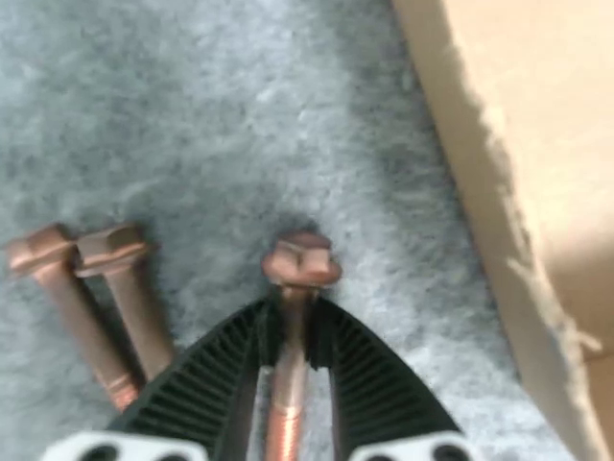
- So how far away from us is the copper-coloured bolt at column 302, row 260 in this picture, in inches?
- About 3.9 in
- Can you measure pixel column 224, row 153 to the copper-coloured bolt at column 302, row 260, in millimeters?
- About 32 mm
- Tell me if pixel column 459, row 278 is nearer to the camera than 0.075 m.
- No
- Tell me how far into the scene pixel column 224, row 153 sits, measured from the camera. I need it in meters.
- About 0.103 m
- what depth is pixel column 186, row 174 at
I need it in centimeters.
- About 10.5 cm
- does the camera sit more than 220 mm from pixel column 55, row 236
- No
